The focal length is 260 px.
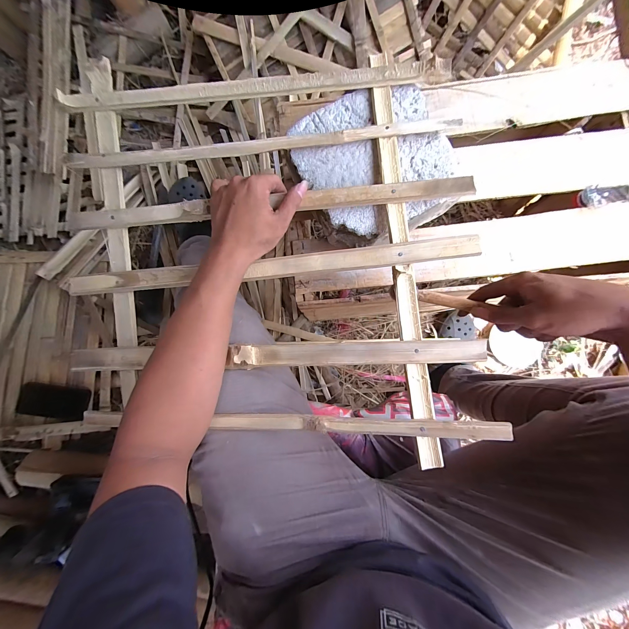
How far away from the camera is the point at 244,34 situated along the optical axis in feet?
2.226

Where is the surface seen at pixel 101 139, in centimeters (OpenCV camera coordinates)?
(-29.5, -24.3, 36.6)

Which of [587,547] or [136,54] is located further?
[136,54]

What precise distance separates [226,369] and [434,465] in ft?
0.852

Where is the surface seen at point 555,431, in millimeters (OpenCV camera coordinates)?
(283, 137, 310)

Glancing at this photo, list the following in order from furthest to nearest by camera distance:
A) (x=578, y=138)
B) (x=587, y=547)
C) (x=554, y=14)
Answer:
1. (x=554, y=14)
2. (x=578, y=138)
3. (x=587, y=547)

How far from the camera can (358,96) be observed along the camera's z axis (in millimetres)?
352

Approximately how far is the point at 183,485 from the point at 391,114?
50.4 centimetres

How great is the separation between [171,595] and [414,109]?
1.765ft

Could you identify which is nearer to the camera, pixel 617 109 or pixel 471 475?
pixel 471 475

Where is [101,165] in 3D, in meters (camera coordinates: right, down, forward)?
(-0.288, -0.201, 0.356)

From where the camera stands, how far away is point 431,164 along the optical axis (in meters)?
0.340

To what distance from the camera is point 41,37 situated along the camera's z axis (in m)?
0.745

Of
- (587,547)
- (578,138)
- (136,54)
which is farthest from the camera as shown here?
(136,54)

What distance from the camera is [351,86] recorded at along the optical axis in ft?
1.133

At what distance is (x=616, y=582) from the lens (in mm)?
253

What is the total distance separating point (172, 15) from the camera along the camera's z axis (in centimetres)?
83.9

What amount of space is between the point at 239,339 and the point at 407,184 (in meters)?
0.279

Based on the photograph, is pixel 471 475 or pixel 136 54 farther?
pixel 136 54

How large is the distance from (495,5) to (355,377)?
1.005 m

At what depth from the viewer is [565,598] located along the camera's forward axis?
0.273 m

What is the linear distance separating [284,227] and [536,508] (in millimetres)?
423

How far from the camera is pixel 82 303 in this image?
0.741 meters
